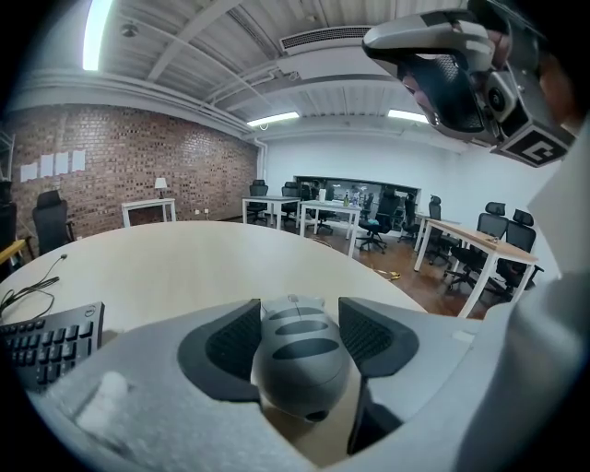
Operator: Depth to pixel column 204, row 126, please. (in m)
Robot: Around 2.3 m.
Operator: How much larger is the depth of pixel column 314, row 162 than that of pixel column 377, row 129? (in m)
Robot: Around 1.4 m.
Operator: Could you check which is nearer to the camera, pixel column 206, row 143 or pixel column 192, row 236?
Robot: Pixel column 192, row 236.
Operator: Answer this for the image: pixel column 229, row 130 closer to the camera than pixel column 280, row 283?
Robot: No.
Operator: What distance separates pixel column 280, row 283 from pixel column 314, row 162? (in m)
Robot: Around 4.1 m.
